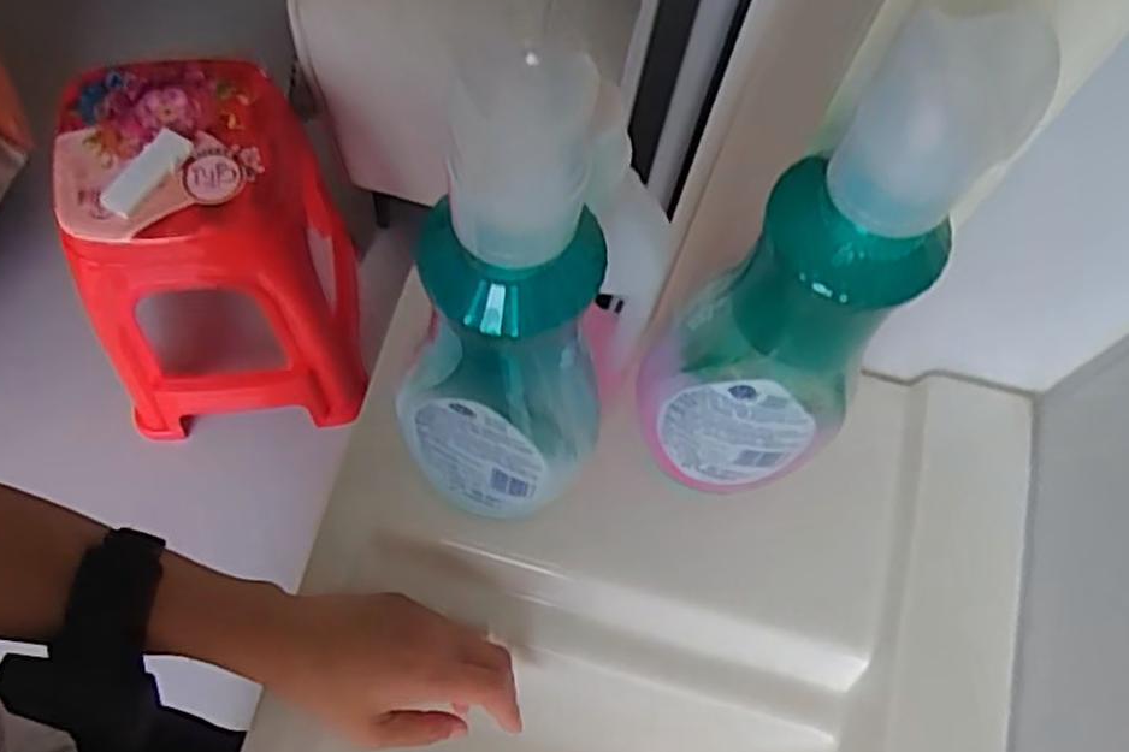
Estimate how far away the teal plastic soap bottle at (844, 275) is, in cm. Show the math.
Endpoints: (1016, 9), (677, 481)
True span ≈ 24.4 cm
Apparent span = √((1016 − 677)² + (481 − 9)²) = 581 px
Focal length ≈ 880 px
Depth = focal length × true span / apparent span = 880 × 24.4 / 581 = 37.0 cm
